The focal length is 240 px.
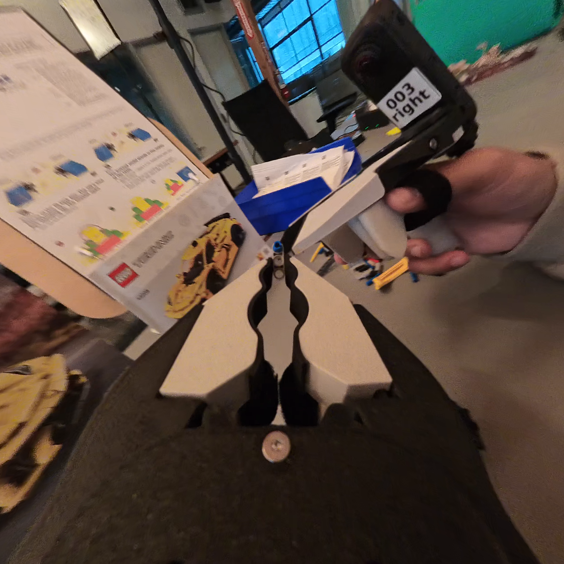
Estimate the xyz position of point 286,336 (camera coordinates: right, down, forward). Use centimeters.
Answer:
(0.6, 7.5, 32.9)

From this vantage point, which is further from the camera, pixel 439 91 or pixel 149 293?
pixel 149 293

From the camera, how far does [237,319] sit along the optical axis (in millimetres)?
88

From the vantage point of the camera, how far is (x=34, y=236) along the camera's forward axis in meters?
0.313

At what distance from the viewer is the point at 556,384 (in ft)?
0.562

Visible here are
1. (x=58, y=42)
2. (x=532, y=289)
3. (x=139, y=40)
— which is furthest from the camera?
(x=139, y=40)

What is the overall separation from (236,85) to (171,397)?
6358mm

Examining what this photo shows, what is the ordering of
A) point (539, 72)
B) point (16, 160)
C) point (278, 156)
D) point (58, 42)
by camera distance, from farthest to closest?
point (278, 156) → point (539, 72) → point (58, 42) → point (16, 160)

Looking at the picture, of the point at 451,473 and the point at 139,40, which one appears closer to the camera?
the point at 451,473

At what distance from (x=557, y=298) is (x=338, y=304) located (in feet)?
0.823

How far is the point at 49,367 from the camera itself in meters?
0.306

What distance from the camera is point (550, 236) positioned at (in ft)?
0.561

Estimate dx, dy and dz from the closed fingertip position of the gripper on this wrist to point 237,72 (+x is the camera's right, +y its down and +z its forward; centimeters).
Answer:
(-92.3, -429.2, 472.3)

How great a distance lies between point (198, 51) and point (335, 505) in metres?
6.086

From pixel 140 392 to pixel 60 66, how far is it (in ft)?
2.001

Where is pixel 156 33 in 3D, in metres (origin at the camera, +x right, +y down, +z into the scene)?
(-1.926, -3.814, 3.638)

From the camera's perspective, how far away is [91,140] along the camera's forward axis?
382 millimetres

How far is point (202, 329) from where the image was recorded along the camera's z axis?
83 millimetres

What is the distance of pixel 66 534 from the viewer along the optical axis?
39 millimetres

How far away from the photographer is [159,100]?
3759 mm

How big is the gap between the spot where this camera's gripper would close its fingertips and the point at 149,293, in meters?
0.261

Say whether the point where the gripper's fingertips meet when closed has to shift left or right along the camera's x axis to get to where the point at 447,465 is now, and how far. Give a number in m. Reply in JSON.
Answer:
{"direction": "right", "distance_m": 0.035}

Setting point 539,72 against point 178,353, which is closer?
point 178,353

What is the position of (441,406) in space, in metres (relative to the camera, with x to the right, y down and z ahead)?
(0.041, 0.032, 0.061)

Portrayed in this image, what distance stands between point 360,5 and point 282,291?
680.8 cm

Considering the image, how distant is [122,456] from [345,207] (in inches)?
5.42

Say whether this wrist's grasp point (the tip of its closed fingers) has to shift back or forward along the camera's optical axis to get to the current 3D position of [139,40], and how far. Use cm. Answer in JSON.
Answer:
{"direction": "forward", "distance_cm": 332.4}
